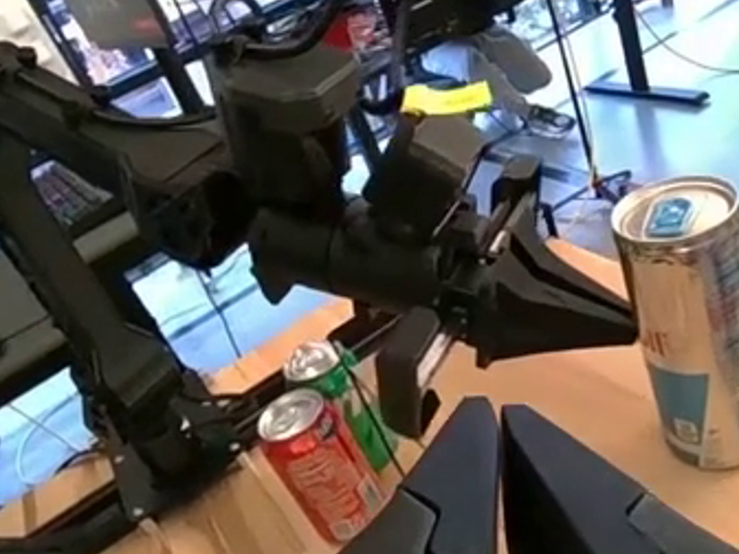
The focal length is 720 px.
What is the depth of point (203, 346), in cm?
271.5
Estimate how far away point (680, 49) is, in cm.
358.9
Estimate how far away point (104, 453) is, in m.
0.816
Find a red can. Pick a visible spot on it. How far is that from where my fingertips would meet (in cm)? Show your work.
Where the fingertips would meet: pixel (514, 426), depth ≈ 10.9 cm
Red can: pixel (306, 436), depth ≈ 53.0 cm
Forward = object depth - fingertip depth = 53.0 - 10.9 = 42.1 cm
Right of the fingertips ≈ -11.3 cm
Down from the fingertips ≈ 7.9 cm
Straight-line distance = √(forward² + right² + down²) = √(42.1² + (-11.3)² + 7.9²) = 44.3 cm
